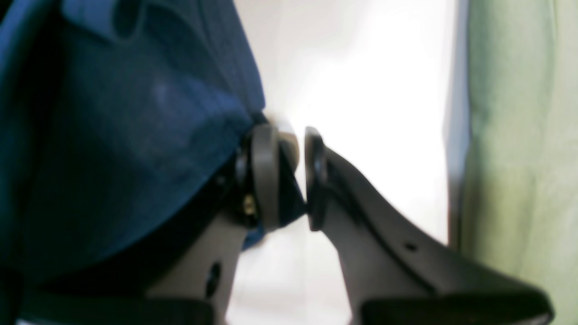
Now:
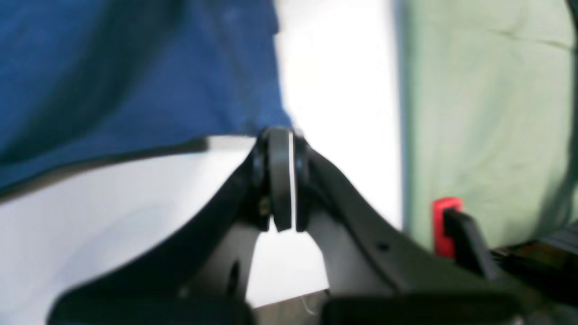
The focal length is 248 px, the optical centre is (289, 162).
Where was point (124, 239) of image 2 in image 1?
out of view
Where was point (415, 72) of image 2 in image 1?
[474, 218]
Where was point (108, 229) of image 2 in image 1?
out of view
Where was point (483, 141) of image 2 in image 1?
[562, 268]
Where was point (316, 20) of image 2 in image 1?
hidden
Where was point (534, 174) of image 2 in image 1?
out of view
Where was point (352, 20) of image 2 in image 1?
[383, 158]
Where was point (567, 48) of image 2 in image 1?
out of view
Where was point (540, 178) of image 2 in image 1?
out of view
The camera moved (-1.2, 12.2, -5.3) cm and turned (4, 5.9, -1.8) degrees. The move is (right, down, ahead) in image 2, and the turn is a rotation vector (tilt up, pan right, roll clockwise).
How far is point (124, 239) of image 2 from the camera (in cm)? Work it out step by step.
In image 1: out of view, so can't triangulate
Depth by eye ≈ 15.8 cm
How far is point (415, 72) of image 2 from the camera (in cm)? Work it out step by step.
In image 1: (474, 218)
Lens distortion: small
Corrected for the turn = (474, 218) rotated by (-4, -5.9, 1.8) degrees = (438, 237)
Disparity in y = 237 − 72 = 165 px
Pixels from centre = 237 − 162 = 75 px
Depth = (focal length × move down − pixels from centre × move ahead) / disparity = (248 × 12.2 − 75 × (-5.3)) / 165 = (3025.6 − (-397.5)) / 165 = 3423.1 / 165 = 20.7 cm
